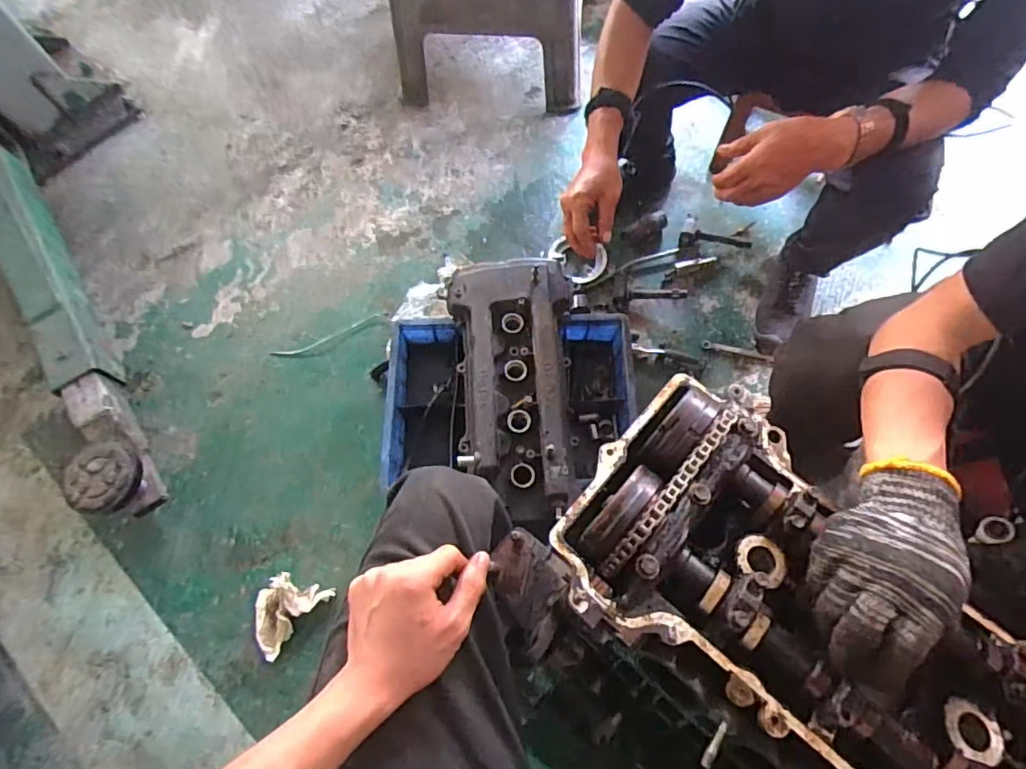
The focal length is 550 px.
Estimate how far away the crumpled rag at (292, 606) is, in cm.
88.4
